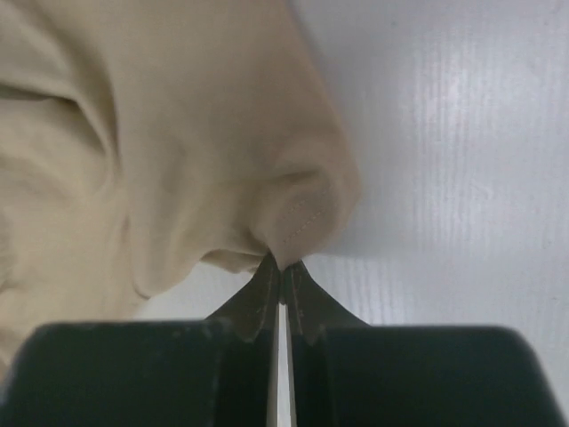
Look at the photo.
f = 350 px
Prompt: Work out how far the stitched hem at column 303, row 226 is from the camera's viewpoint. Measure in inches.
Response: ~5.5 inches

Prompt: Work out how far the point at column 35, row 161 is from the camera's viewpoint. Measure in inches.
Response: ~6.2 inches

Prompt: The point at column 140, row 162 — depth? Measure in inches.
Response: ~5.7 inches

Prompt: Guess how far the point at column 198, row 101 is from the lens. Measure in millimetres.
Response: ~129 millimetres

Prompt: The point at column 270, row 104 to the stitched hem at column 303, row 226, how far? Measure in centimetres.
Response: ~4.9 centimetres

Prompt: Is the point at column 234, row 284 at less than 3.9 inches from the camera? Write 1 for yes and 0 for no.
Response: 0

